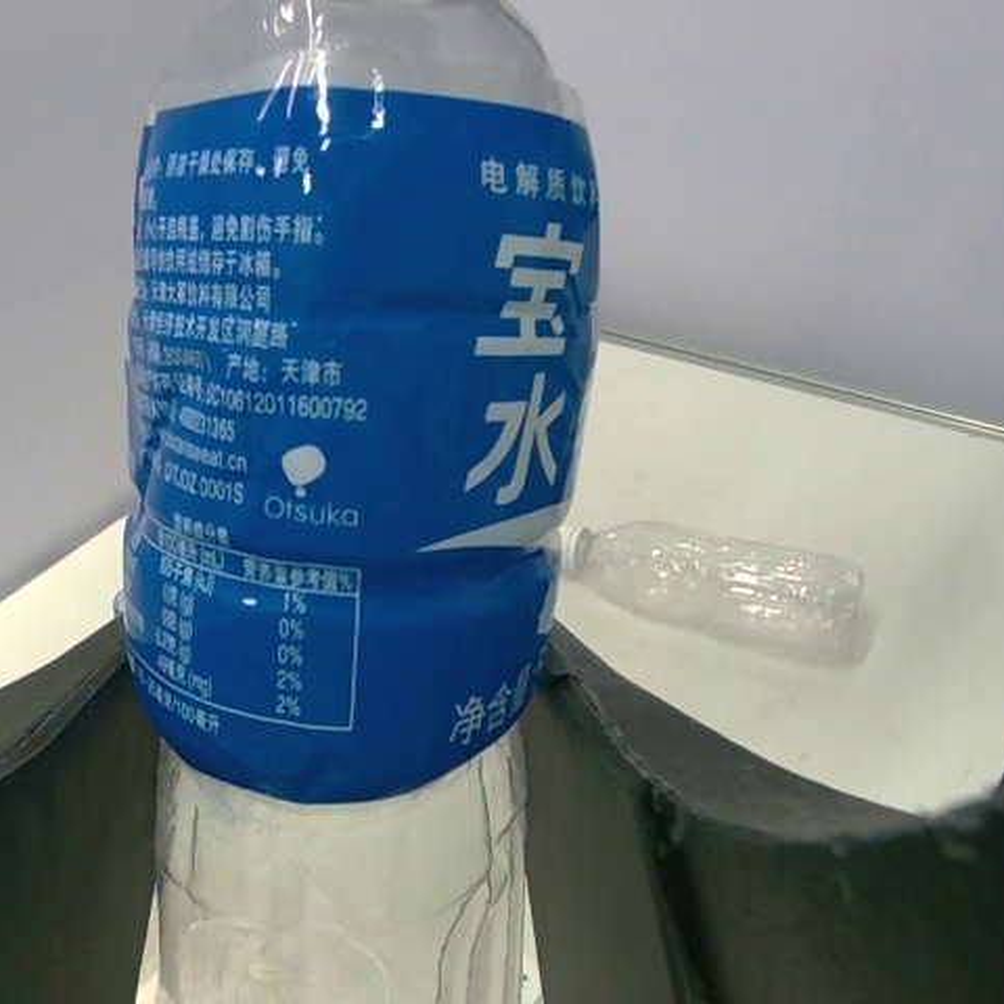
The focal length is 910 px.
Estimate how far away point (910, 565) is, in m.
0.65
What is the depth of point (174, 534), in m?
0.09
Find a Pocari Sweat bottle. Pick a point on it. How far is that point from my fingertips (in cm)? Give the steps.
Where the fingertips would meet: at (346, 616), depth ≈ 14.9 cm
Pocari Sweat bottle: at (367, 178), depth ≈ 7.7 cm
Forward = object depth − fingertip depth = 7.7 − 14.9 = -7.2 cm
Right of the fingertips ≈ 0.4 cm
Down from the fingertips ≈ -4.6 cm
Total distance = √(forward² + right² + down²) = √((-7.2)² + 0.4² + (-4.6)²) = 8.6 cm
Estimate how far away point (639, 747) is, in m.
0.09
